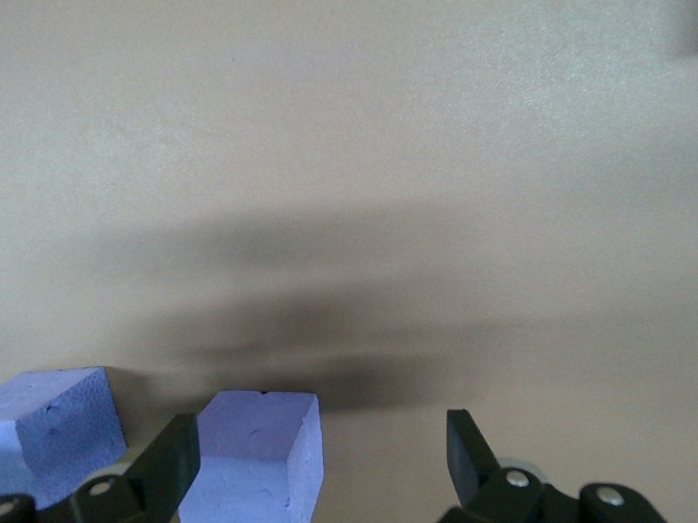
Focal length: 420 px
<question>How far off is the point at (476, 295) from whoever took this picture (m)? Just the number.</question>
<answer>0.217</answer>
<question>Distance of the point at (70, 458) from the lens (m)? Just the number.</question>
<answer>0.231</answer>
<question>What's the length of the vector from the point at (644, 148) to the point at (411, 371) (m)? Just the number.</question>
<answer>0.155</answer>
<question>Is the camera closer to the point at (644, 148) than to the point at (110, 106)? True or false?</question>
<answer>True.</answer>
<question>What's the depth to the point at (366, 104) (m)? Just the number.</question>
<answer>0.203</answer>
